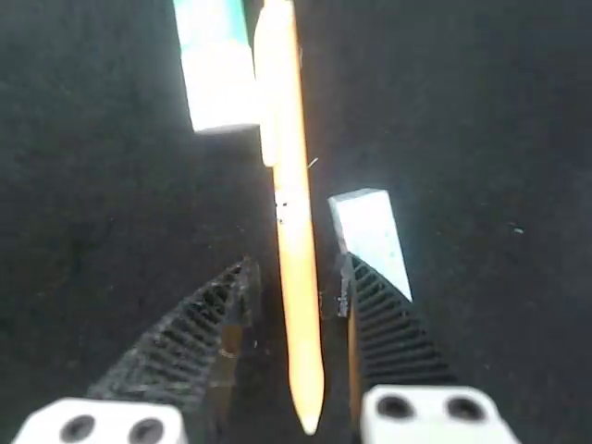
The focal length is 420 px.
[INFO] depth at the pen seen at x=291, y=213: 0.132 m
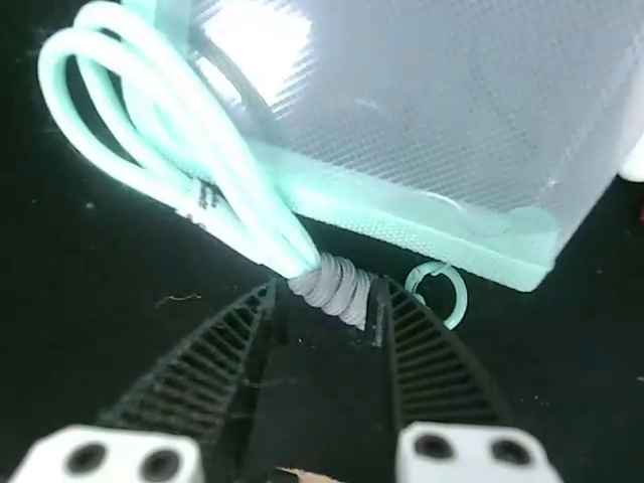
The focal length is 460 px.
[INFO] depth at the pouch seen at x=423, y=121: 0.133 m
